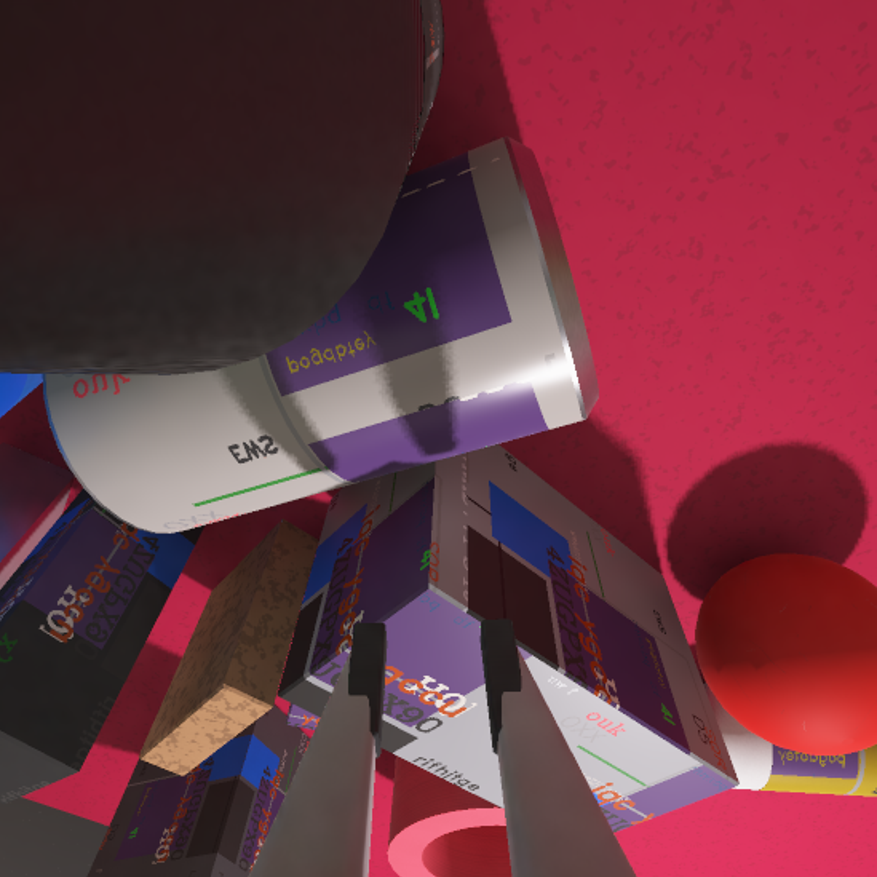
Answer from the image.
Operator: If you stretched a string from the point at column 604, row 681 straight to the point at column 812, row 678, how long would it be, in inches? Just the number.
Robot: 3
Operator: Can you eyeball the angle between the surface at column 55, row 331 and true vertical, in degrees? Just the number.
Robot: 29
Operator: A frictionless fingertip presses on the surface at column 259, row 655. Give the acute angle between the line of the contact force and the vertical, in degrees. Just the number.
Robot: 90
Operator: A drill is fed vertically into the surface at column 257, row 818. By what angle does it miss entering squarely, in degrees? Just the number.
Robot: 90
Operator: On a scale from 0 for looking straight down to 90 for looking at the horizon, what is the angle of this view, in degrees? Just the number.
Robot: 34
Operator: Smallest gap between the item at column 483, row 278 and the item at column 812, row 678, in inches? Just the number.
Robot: 4
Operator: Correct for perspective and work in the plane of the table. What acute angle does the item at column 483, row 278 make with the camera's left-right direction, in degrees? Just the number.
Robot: 20
